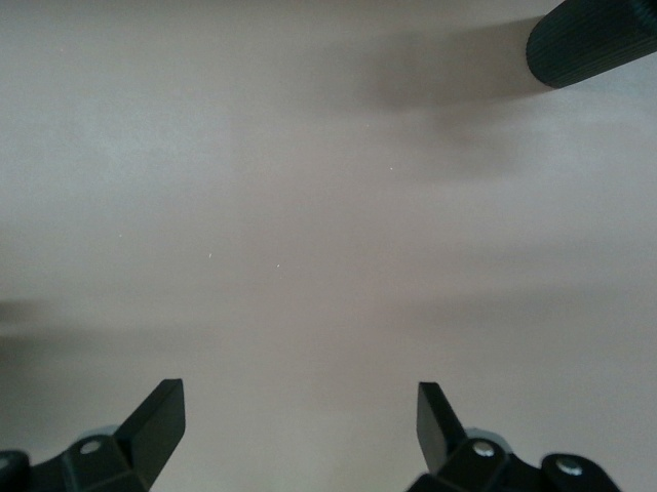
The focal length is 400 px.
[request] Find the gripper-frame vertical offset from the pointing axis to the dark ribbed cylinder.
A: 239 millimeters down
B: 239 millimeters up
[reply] B
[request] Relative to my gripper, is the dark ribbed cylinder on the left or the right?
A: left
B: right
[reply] B
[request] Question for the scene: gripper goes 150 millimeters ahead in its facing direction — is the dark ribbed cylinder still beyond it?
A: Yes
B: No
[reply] A
